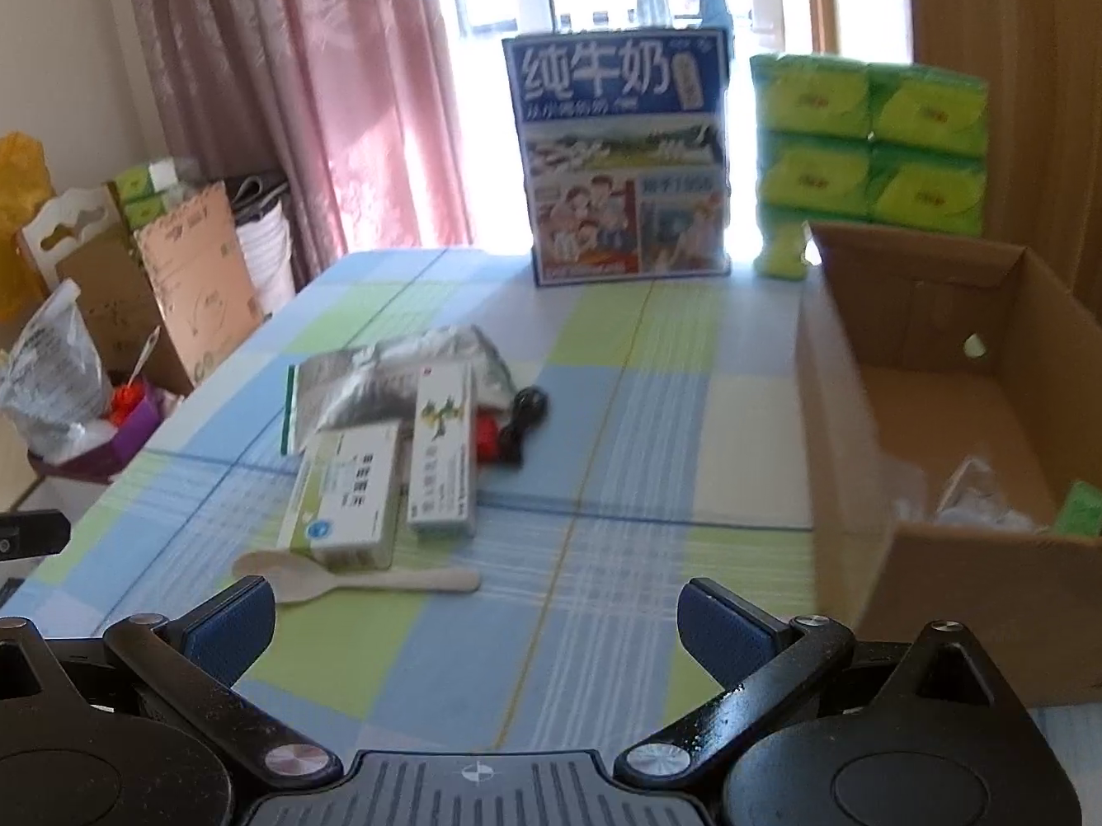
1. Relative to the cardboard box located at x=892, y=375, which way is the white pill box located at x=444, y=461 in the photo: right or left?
left
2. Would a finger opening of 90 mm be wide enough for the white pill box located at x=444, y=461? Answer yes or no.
yes
